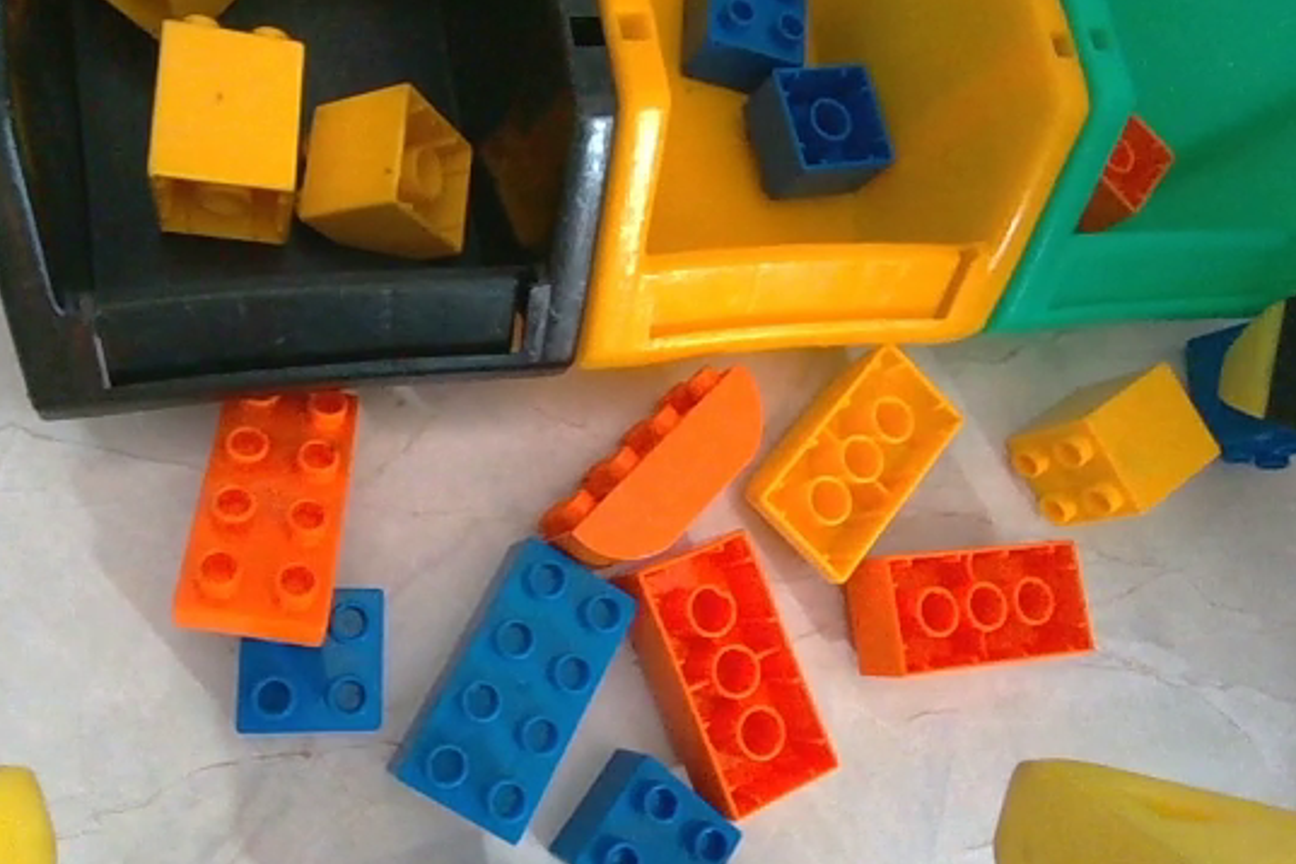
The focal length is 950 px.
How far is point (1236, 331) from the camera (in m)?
0.290
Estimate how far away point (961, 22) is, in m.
0.244
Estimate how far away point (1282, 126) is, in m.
0.284
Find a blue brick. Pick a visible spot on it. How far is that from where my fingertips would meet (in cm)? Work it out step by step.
Where the fingertips would meet: pixel (522, 815), depth ≈ 9.3 cm
Blue brick: pixel (483, 749), depth ≈ 21.4 cm
Ahead = object depth - fingertip depth = 21.4 - 9.3 = 12.1 cm
Right of the fingertips ≈ -0.8 cm
Down from the fingertips ≈ 3.1 cm
Straight-line distance = √(ahead² + right² + down²) = √(12.1² + (-0.8)² + 3.1²) = 12.5 cm
